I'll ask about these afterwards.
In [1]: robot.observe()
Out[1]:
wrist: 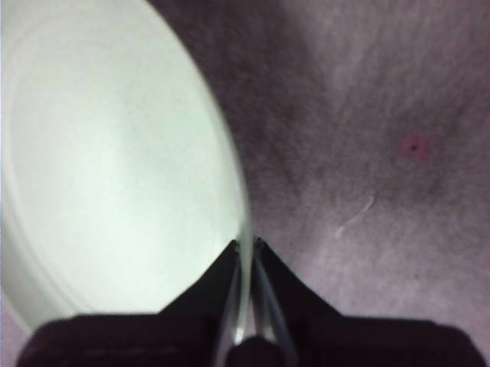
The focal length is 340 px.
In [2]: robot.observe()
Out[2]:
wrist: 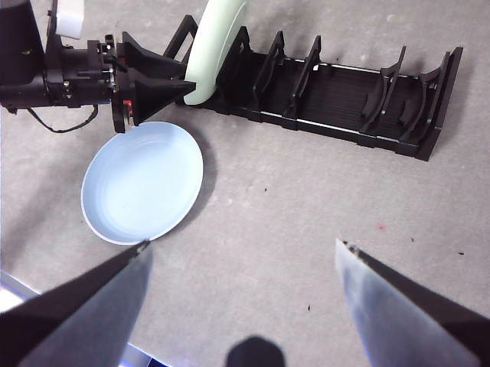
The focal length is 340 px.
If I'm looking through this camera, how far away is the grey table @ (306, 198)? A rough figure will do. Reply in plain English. In this image, the depth of the grey table @ (306, 198) is roughly 468 mm.
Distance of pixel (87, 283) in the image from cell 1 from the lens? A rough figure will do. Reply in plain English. Pixel (87, 283) in the image from cell 1 has a depth from the camera of 192 mm.
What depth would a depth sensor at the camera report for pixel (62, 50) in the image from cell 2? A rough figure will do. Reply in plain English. Measured from the camera, pixel (62, 50) in the image from cell 2 is 367 mm away.
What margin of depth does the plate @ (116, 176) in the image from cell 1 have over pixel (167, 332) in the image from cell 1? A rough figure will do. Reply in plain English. Subtracting the depth of pixel (167, 332) in the image from cell 1 from that of the plate @ (116, 176) in the image from cell 1 gives 117 mm.
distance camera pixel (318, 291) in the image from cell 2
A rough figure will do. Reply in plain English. Pixel (318, 291) in the image from cell 2 is at a depth of 420 mm.
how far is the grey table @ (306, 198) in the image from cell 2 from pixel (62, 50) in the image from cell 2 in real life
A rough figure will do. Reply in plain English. The straight-line distance between pixel (62, 50) in the image from cell 2 and the grey table @ (306, 198) in the image from cell 2 is 335 mm.
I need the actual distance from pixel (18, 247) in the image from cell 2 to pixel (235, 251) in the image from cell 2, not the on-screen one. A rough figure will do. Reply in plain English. distance from pixel (18, 247) in the image from cell 2 to pixel (235, 251) in the image from cell 2 is roughly 359 mm
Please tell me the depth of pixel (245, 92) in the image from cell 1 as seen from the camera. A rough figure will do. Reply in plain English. Pixel (245, 92) in the image from cell 1 is at a depth of 152 mm.
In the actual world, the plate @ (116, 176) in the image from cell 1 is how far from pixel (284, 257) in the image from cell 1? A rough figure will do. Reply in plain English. The segment joining the plate @ (116, 176) in the image from cell 1 and pixel (284, 257) in the image from cell 1 has a length of 92 mm.
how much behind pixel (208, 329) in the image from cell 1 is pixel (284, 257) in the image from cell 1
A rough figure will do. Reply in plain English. The additional distance from the camera to pixel (284, 257) in the image from cell 1, beyond pixel (208, 329) in the image from cell 1, is 99 mm.
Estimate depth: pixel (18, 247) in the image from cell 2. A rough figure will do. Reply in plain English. Pixel (18, 247) in the image from cell 2 lies at roughly 552 mm from the camera.
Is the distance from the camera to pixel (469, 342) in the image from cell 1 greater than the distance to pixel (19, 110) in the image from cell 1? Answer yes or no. no
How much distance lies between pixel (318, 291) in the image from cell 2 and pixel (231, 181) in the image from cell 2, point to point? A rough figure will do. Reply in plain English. The distance of pixel (318, 291) in the image from cell 2 from pixel (231, 181) in the image from cell 2 is about 195 mm.
